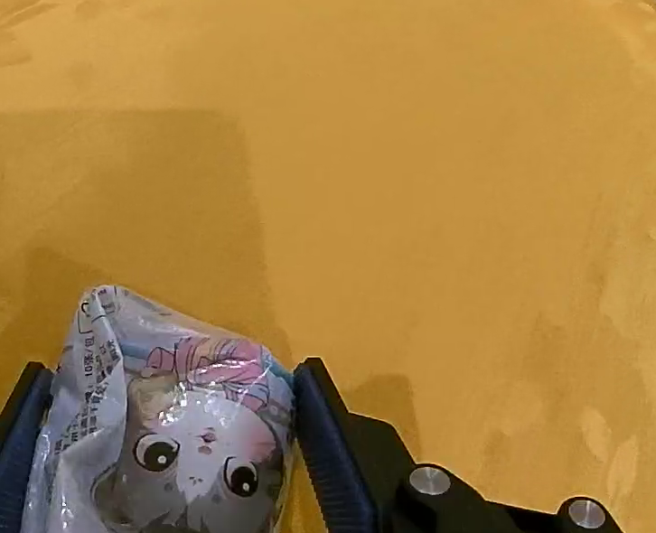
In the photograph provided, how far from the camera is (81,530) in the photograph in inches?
2.70

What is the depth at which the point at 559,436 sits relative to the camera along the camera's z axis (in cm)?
15.0

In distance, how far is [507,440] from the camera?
0.145m

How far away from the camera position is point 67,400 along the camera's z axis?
84mm

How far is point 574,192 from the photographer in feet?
0.693

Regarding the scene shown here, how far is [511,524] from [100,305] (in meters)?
0.082

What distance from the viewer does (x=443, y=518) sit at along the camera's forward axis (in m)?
0.073

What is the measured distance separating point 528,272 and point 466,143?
5.7 cm

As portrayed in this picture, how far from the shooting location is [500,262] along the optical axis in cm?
17.9

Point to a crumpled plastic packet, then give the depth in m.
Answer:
[179,477], 0.083 m

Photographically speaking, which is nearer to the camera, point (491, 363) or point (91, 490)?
point (91, 490)

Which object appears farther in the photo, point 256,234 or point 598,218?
point 598,218

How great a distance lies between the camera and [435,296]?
164 mm

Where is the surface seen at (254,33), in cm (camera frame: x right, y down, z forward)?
(-2.7, -9.5, 21.3)

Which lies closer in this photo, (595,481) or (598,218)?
(595,481)

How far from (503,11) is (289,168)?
199 mm

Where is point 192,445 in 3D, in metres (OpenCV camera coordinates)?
(-0.021, 0.030, 0.086)

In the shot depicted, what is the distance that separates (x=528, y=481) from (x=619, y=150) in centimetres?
17.3
